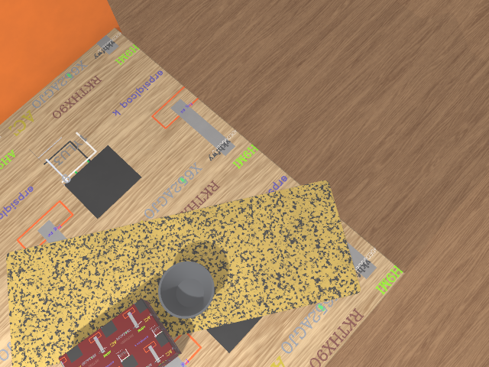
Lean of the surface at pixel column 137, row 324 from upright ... 90°
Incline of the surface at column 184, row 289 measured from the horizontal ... 0°
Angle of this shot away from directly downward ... 20°
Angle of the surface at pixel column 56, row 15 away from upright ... 0°
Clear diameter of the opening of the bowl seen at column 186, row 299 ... 0.092 m
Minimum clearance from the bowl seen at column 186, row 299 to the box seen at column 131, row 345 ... 0.021 m
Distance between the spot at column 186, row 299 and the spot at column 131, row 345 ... 0.128 m
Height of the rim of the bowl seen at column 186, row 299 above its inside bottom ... 0.042 m
